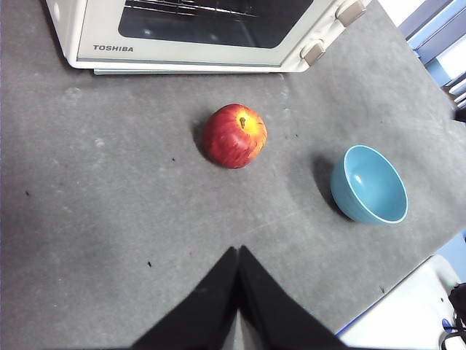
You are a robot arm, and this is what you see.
Camera-frame coordinates of the apple (x right, y up, z backward), in inches?
(-0.2, 1.7, -14.6)

